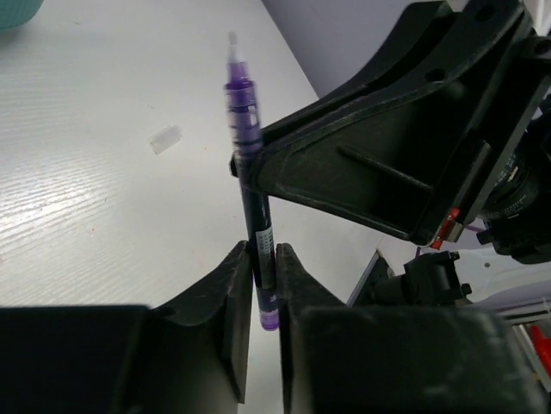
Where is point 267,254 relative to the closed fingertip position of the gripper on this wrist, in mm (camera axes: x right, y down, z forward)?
(2, 1, -14)

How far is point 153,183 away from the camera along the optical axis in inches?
13.22

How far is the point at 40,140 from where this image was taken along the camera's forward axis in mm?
272

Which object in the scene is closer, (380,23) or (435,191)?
(435,191)

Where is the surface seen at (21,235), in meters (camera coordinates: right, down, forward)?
(-0.183, 0.016, 0.237)

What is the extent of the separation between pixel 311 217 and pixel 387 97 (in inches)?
15.84

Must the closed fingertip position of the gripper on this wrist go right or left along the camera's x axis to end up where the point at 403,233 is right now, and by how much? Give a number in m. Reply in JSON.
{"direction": "right", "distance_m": 0.060}

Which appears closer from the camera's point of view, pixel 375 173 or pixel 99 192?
pixel 375 173

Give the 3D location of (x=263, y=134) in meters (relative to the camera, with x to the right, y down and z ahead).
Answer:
(-0.005, -0.027, 0.119)

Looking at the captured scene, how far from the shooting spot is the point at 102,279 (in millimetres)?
266

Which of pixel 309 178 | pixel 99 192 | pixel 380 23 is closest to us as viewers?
pixel 309 178

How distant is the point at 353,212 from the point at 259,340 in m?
0.26

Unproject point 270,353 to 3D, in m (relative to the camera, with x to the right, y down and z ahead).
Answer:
(-0.008, 0.151, 0.359)

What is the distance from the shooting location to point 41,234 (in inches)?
9.70

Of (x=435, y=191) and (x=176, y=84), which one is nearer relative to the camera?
(x=435, y=191)

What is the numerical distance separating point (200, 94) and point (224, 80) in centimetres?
6.9

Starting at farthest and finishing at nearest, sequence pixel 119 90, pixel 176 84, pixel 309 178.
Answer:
pixel 176 84 > pixel 119 90 > pixel 309 178

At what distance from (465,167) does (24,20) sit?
344mm

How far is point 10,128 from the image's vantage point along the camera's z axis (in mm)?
259

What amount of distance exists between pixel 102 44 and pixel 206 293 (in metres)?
0.38

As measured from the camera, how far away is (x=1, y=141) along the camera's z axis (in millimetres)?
251

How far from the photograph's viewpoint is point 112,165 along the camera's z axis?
0.31 m

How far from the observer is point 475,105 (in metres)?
0.13

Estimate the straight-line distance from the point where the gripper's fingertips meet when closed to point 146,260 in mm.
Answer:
188

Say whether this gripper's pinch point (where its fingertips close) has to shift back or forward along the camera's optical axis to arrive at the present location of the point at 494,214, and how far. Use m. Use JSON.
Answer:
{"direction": "forward", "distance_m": 0.066}

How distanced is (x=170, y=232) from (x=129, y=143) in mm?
98

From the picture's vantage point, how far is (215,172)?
1.331ft
